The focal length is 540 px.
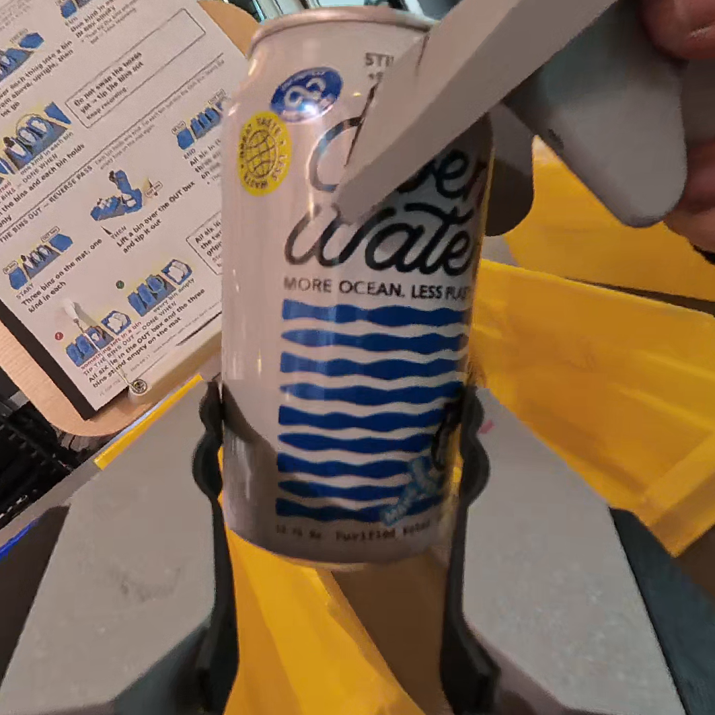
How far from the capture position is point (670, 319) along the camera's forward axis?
214mm

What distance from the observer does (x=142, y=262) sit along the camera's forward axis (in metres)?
0.45

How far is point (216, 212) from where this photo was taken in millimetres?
467

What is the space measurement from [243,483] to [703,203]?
0.15 metres

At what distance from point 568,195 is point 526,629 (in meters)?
0.36

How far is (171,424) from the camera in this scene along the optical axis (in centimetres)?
10.9

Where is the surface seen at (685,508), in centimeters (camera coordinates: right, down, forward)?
(12.5, 6.0, 20.4)

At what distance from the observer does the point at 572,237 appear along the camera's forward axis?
406 millimetres

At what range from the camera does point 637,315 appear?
228 mm

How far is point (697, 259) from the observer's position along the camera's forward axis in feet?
1.10

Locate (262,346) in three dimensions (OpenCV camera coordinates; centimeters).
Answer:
(-2.1, -0.1, 12.0)

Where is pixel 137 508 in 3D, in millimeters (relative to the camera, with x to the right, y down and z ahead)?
(-37, 26, 86)

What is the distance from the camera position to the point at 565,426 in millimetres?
318

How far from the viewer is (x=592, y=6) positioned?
0.10 meters
